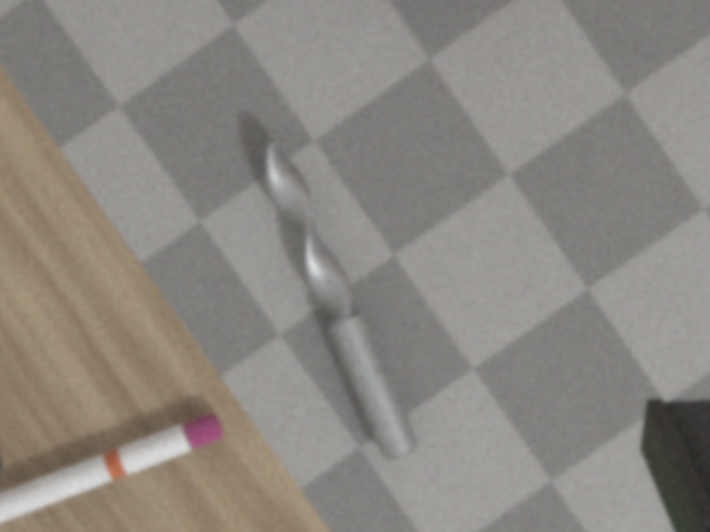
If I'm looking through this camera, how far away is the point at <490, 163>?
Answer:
15.4 in
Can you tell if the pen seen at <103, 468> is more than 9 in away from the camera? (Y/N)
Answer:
Y
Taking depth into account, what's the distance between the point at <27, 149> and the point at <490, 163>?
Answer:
6.0 in
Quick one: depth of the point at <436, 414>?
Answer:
15.5 in
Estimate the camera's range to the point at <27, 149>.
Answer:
15.1 in
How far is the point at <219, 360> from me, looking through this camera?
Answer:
15.3 in
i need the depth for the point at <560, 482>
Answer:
15.6 in
